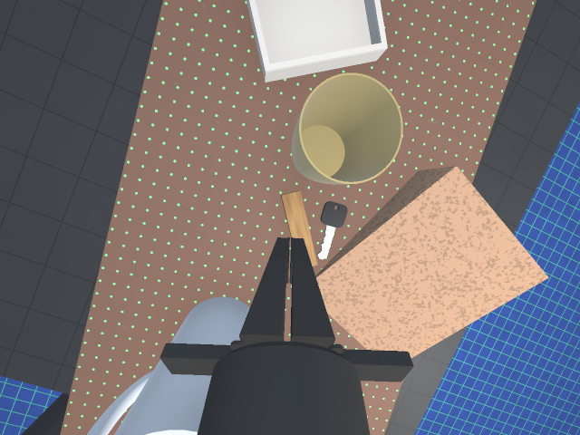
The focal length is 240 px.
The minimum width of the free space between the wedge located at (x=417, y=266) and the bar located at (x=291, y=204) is 0.4 inches.
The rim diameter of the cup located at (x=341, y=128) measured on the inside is 2.0 inches.
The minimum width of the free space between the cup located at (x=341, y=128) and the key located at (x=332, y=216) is 0.7 inches.
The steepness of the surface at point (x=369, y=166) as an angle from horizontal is 88 deg.
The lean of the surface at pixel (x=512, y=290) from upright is 74 deg.
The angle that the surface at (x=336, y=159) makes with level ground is 0 deg.
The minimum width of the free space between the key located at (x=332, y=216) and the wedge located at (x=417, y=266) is 0.2 inches.
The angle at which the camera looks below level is 81 deg.
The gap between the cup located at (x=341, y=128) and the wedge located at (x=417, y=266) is 1.9 inches.
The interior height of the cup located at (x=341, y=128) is 2.8 inches.
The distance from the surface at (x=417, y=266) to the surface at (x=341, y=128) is 5.0 inches.
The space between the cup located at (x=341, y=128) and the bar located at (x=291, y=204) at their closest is 0.4 inches.
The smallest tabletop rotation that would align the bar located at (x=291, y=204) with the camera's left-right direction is 76 deg.
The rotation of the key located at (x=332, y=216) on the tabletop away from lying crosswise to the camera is 74 deg.
